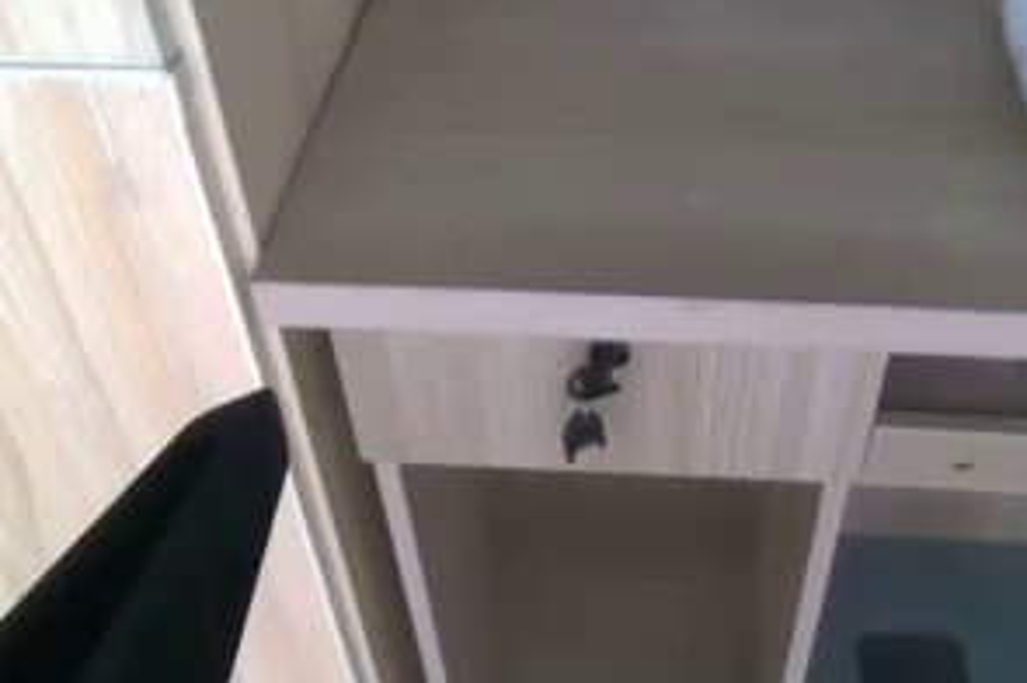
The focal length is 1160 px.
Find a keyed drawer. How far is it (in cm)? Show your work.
Position in the image: (649, 409)
Edges: (350, 395), (868, 418)
Size in the image = √((868 - 350)² + (418 - 395)²) = 519 px
True size ≈ 27.2 cm
Distance from the camera = focal length × true size / size in the image = 1160 × 27.2 / 519 = 60.8 cm
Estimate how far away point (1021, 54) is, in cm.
56.3
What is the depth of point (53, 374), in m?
0.59
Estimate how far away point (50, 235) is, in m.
0.53
